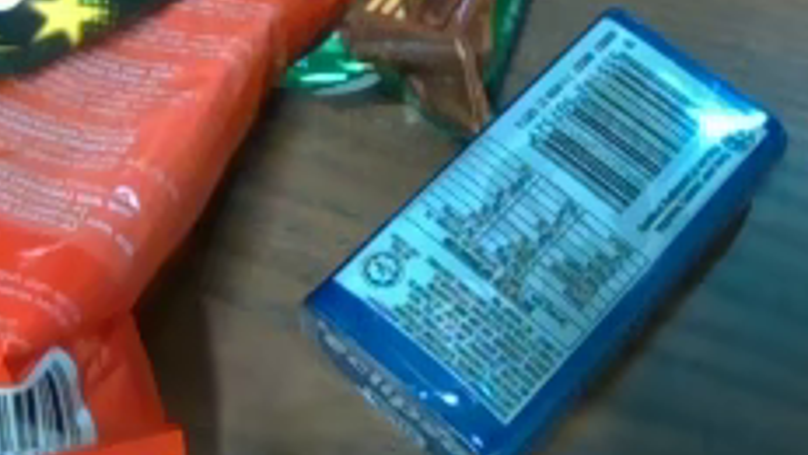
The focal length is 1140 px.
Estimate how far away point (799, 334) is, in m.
0.193
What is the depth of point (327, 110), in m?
0.211
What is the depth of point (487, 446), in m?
0.160
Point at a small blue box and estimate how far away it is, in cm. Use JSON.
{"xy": [494, 292], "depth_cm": 17.1}
